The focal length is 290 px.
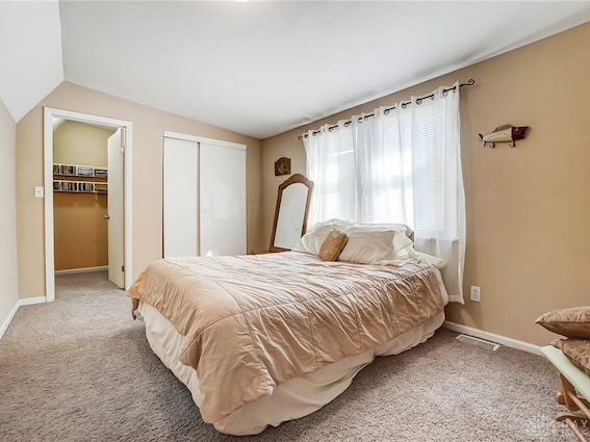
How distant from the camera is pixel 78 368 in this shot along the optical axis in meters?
1.95

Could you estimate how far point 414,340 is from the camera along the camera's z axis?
7.20 feet

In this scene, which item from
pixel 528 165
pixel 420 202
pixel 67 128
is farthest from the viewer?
pixel 67 128

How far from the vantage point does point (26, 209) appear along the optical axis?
130 inches

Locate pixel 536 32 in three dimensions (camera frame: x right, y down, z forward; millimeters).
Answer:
(1724, -1343, 2009)

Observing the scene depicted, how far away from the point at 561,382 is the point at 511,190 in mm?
1365

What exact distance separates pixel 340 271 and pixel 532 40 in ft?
7.28

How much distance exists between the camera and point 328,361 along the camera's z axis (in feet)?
4.83

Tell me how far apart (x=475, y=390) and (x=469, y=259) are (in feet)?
3.73

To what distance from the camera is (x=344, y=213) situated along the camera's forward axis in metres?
3.47

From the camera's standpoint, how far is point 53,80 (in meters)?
3.20

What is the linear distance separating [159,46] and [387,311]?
2.86 m

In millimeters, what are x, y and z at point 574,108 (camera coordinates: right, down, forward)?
(1916, -769, 1914)

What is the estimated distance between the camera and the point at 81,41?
2.67 m

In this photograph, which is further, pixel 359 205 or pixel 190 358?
pixel 359 205

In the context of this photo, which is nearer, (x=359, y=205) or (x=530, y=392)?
(x=530, y=392)

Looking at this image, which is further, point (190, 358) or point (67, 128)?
point (67, 128)

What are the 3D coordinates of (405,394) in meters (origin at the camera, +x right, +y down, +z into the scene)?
(0.62, 0.97, 1.61)

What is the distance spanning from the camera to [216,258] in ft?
8.62

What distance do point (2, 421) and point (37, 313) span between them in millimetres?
1935

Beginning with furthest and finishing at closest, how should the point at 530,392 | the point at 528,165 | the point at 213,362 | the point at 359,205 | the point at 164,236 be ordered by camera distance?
the point at 164,236 → the point at 359,205 → the point at 528,165 → the point at 530,392 → the point at 213,362

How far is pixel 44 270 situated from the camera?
3.41m

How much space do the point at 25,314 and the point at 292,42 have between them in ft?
11.7
